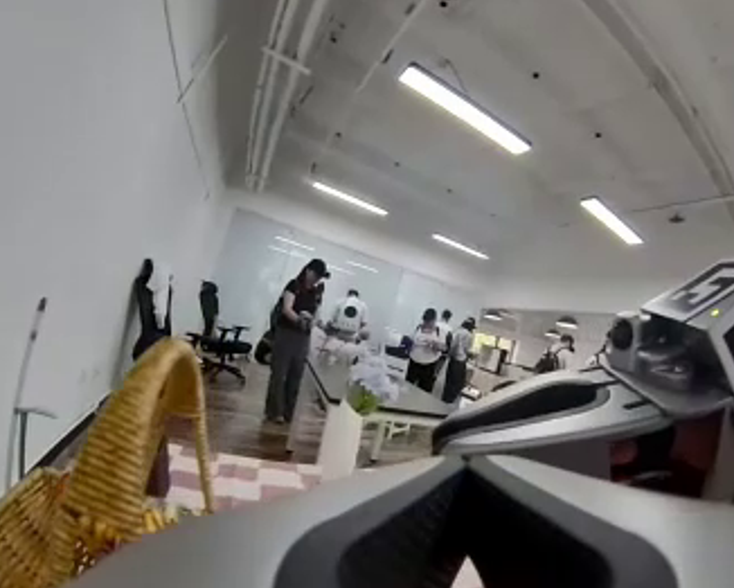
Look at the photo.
camera depth of point [496, 10]: 6.3 ft
camera range to point [523, 57]: 7.4 ft
point [543, 5] camera depth: 5.6 ft
point [570, 379] depth: 0.5 ft
nearer of point [615, 55] and point [591, 397]: Point [591, 397]
range to point [694, 37]: 4.0 ft
